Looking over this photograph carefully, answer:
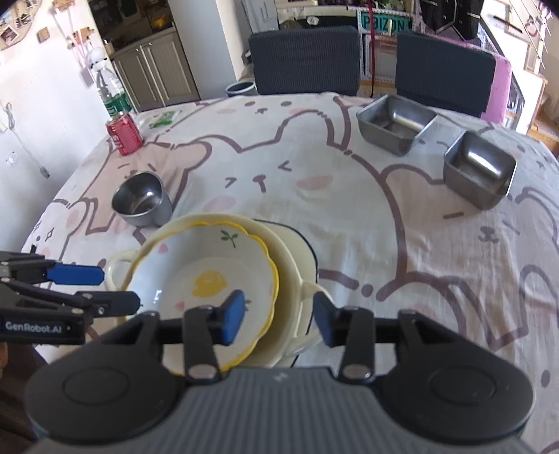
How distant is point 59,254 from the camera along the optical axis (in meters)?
0.358

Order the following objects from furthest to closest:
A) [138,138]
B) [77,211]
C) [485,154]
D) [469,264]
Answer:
[138,138]
[77,211]
[485,154]
[469,264]

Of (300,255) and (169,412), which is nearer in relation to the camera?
(169,412)

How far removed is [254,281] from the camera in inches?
9.24

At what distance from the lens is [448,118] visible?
414mm

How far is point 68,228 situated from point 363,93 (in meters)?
2.028

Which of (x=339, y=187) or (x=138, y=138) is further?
(x=138, y=138)

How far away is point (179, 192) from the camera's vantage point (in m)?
0.386

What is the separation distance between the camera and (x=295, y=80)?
2.669 ft

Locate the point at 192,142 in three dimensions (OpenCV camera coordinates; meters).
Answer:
(-0.171, -0.187, 0.470)

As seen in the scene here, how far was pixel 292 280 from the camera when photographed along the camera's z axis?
20.3 cm

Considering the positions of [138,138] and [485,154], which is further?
[138,138]

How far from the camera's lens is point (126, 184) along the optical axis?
14.17 inches

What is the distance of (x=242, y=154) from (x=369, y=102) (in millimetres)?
287

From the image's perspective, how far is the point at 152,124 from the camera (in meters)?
0.571

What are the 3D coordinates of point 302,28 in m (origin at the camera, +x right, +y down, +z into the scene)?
(0.171, -1.572, 1.482)

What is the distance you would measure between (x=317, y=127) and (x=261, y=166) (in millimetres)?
137

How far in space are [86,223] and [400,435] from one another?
528 mm

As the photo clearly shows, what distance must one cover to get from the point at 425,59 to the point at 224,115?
0.737 m

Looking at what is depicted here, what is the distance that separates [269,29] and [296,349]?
255.3cm

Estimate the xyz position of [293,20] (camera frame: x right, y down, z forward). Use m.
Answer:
(0.105, -1.631, 1.453)

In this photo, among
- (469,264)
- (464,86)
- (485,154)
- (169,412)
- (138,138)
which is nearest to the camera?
(169,412)

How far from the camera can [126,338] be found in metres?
0.069
